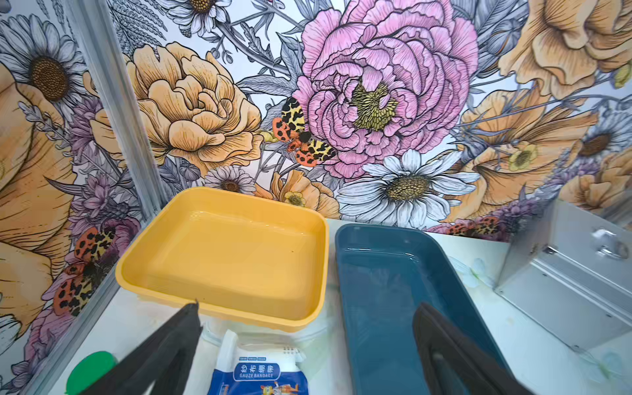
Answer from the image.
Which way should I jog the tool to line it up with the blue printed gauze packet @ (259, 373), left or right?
Left.
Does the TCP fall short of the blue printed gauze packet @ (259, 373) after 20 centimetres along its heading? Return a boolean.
False
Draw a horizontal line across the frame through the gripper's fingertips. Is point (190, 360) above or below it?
Below.
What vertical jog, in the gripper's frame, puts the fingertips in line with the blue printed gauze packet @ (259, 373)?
26.9 centimetres down.
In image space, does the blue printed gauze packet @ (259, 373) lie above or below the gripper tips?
Below.
